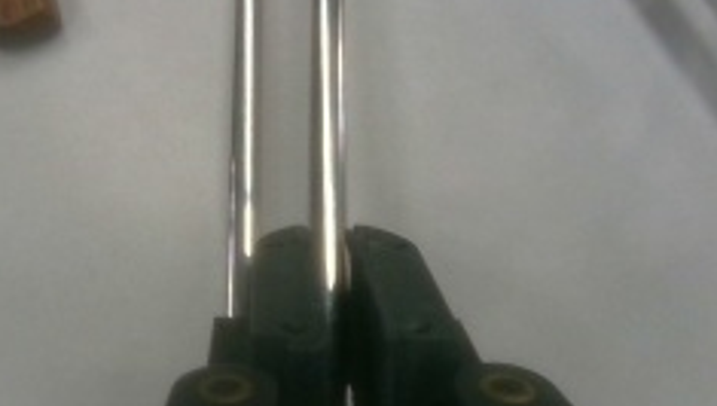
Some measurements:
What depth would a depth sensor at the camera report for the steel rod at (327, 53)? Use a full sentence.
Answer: The steel rod at (327, 53) appears at a camera distance of 13.5 centimetres.
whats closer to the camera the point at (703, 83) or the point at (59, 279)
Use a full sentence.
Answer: Between the point at (703, 83) and the point at (59, 279), the one that comes first in depth is the point at (59, 279).
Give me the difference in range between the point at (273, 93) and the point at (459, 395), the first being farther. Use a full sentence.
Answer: Depth-wise, the point at (273, 93) exceeds the point at (459, 395) by 6.2 centimetres.
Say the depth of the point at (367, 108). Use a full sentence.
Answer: The camera sees the point at (367, 108) at a depth of 13.5 centimetres.
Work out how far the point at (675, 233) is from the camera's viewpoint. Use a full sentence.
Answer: The point at (675, 233) appears at a camera distance of 13.8 centimetres.
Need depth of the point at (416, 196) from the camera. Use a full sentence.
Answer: Judging by eye, the point at (416, 196) is 13.4 centimetres from the camera.
